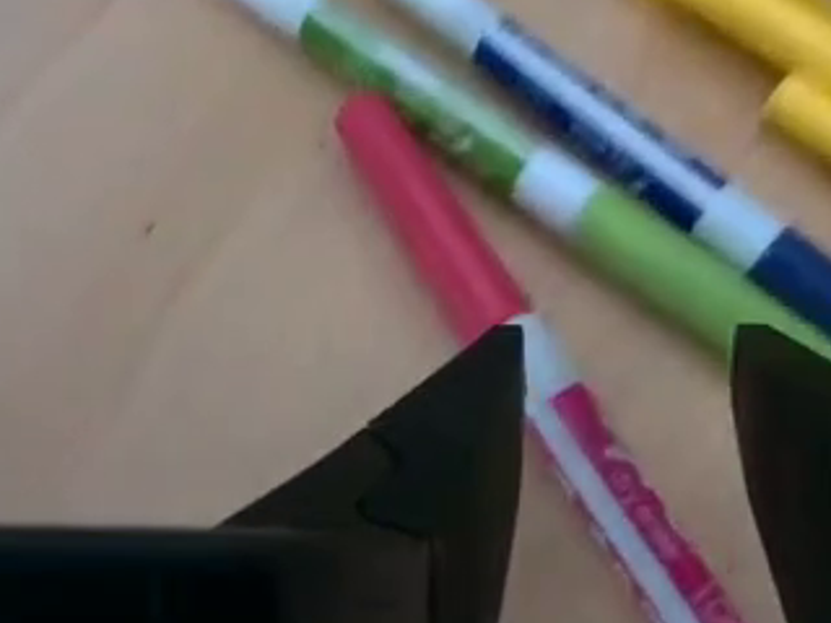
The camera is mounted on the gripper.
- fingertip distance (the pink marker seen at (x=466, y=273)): 0.03 meters
